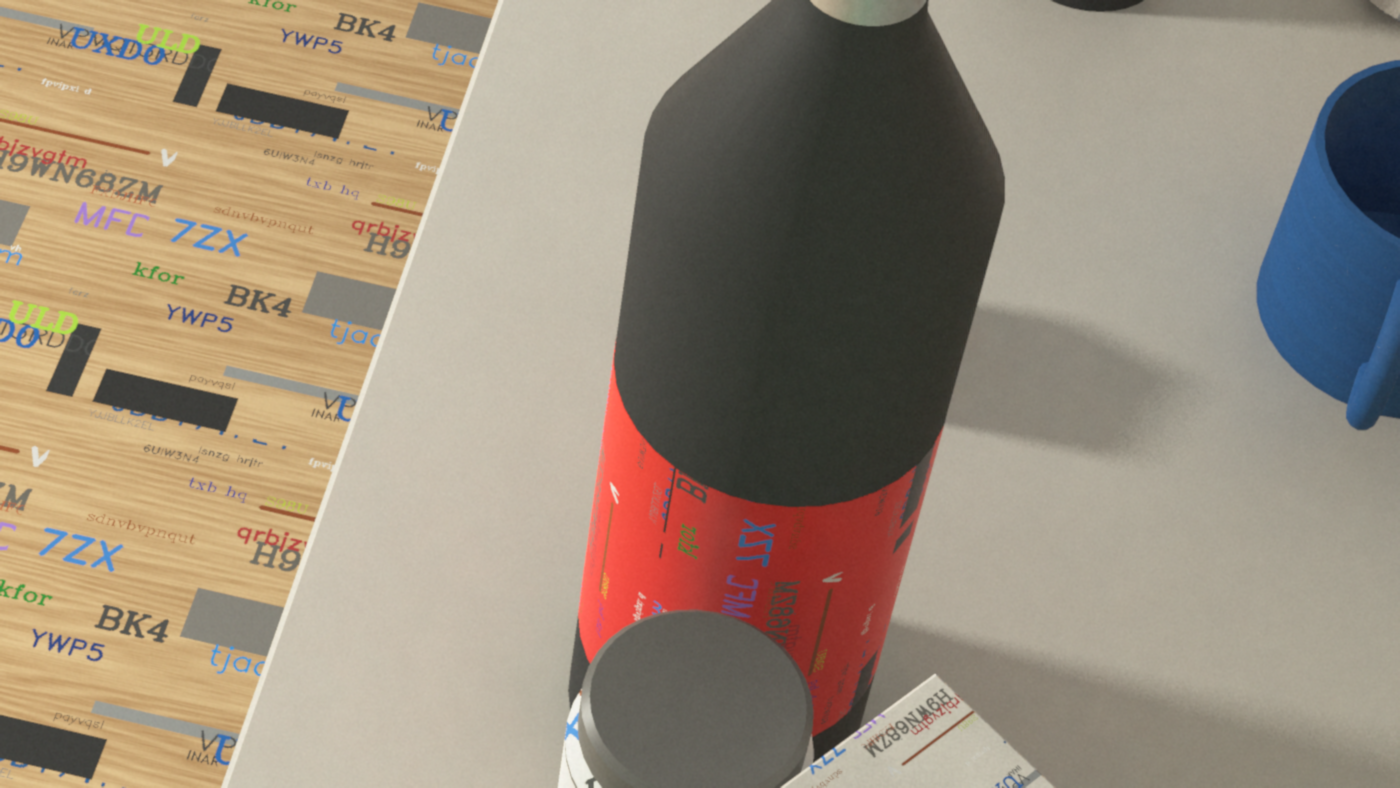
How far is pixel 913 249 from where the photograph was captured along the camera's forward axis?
0.715 metres

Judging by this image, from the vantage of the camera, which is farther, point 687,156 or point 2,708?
point 2,708

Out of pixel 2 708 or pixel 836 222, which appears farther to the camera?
pixel 2 708

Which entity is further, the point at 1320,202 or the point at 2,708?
the point at 2,708

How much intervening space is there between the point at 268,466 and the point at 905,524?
3.131 ft

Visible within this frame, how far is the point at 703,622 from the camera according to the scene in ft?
2.539

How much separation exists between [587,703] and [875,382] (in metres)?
0.106

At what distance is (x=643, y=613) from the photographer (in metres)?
0.832

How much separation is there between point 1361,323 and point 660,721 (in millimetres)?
342

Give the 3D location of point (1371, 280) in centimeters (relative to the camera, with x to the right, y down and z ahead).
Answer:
(21.2, -3.6, 97.9)

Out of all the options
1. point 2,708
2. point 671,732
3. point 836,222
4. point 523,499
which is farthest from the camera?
point 2,708

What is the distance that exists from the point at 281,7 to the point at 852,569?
3.975 feet

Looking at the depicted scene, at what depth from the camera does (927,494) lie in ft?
3.212

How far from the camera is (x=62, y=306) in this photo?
5.823 feet

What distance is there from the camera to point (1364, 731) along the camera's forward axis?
94.0cm

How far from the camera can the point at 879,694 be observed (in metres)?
0.930

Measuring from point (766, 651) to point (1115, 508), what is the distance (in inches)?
9.61

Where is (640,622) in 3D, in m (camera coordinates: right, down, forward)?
(-0.015, 0.057, 0.772)

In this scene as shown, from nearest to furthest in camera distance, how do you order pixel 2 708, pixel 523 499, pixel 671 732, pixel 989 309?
1. pixel 671 732
2. pixel 523 499
3. pixel 989 309
4. pixel 2 708

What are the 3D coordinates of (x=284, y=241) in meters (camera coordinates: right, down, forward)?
(-0.245, -0.090, 1.823)

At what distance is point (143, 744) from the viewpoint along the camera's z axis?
1601 millimetres

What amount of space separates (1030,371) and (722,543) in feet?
0.824

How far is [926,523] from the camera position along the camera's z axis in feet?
3.188
